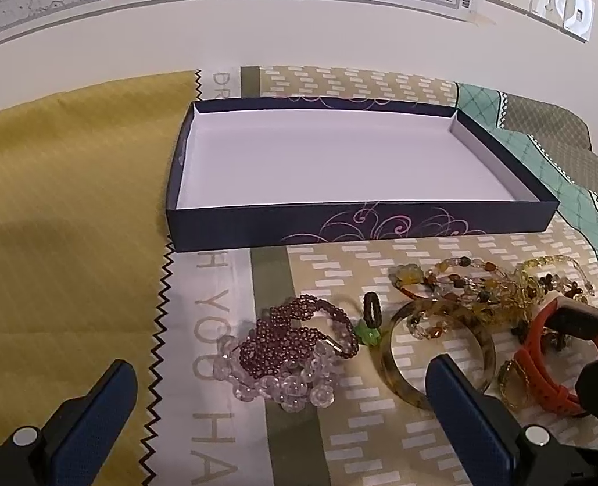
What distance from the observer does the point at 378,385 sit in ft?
0.506

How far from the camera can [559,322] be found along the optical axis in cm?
16.0

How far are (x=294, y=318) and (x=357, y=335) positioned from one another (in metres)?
0.033

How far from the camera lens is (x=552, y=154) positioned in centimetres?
38.8

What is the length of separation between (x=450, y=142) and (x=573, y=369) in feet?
0.910

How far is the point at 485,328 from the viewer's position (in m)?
0.175

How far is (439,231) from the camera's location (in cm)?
23.5

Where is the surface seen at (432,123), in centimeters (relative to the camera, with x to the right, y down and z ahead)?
(15.5, -13.8, 37.5)

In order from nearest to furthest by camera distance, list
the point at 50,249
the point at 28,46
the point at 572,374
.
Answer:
the point at 572,374
the point at 50,249
the point at 28,46

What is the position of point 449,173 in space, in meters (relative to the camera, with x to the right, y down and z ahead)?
(0.140, -0.065, 0.307)

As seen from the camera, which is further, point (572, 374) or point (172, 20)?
point (172, 20)

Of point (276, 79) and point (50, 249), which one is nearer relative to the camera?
point (50, 249)

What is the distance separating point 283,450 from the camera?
128 mm

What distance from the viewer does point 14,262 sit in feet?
0.628

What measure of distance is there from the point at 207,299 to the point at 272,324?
1.65 inches

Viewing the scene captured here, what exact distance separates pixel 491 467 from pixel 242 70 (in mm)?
425

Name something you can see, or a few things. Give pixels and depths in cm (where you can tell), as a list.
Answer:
- orange wristband (551, 372)
- tortoiseshell bangle (394, 375)
- empty dark blue box (360, 224): 21.8 cm

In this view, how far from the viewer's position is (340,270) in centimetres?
20.9
